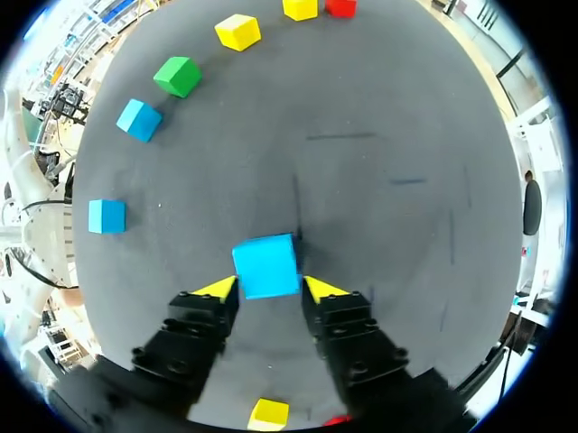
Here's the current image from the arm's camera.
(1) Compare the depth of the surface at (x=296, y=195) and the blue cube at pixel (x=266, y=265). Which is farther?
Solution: surface at (x=296, y=195)
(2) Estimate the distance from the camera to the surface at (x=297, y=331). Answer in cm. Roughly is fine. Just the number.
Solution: 12
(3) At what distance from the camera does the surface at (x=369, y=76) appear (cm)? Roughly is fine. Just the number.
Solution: 12
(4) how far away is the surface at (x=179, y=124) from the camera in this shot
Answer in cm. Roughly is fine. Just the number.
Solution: 14
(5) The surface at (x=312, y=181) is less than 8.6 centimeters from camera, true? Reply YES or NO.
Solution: NO.
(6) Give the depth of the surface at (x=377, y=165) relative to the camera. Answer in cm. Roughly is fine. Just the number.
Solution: 12
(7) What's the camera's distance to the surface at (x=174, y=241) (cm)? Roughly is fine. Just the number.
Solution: 13
